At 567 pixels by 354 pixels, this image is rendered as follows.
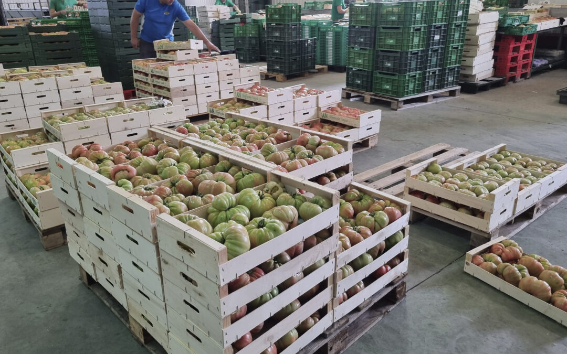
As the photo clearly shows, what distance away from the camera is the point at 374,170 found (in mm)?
5469

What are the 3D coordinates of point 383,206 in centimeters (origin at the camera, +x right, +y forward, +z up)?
(79, 339, -23)

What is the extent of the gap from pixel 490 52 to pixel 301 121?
6763 millimetres

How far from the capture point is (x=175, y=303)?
2365mm

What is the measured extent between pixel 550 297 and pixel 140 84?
26.2ft

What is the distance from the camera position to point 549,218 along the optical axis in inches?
182

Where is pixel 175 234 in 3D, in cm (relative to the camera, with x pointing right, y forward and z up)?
(-54, 213, -28)

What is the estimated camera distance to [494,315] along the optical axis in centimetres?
321

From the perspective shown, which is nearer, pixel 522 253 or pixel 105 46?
pixel 522 253

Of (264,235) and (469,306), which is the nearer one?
(264,235)

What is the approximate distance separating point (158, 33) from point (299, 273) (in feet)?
25.5

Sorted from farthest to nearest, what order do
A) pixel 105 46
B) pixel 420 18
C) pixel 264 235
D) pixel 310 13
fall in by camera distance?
pixel 310 13
pixel 105 46
pixel 420 18
pixel 264 235

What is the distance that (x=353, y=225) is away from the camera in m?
3.31

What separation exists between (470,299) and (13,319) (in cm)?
352

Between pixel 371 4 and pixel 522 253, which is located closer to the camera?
pixel 522 253

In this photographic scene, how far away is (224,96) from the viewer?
850cm

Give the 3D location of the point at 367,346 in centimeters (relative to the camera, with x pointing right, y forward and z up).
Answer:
(57, 292, -116)

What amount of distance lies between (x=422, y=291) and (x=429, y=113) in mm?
6098

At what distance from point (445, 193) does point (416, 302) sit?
4.19ft

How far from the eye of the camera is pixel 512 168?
4738 mm

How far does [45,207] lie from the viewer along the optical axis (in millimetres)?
4070

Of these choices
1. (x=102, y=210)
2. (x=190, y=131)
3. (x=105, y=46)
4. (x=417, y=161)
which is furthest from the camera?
(x=105, y=46)

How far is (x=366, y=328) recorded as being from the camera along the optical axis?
3023mm
